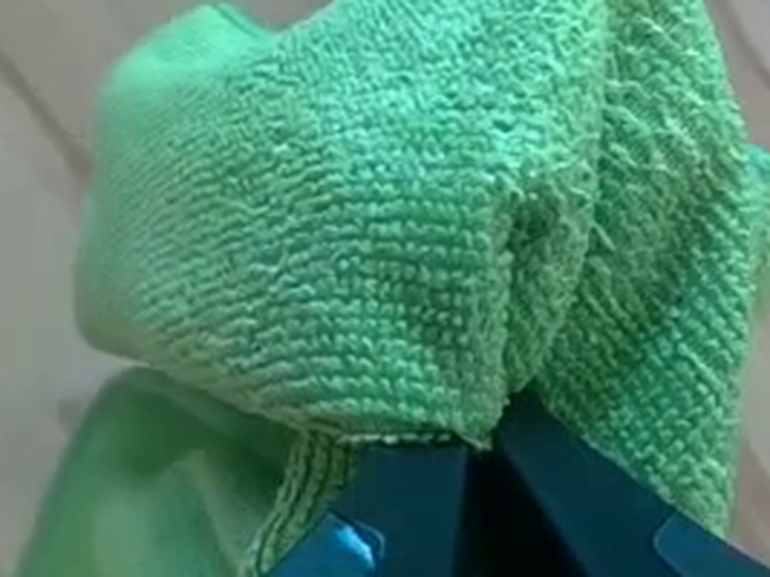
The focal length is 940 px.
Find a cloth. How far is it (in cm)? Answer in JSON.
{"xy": [439, 206], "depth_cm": 9.9}
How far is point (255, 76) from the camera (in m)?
0.123
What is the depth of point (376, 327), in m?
0.099
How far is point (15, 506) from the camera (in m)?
0.322
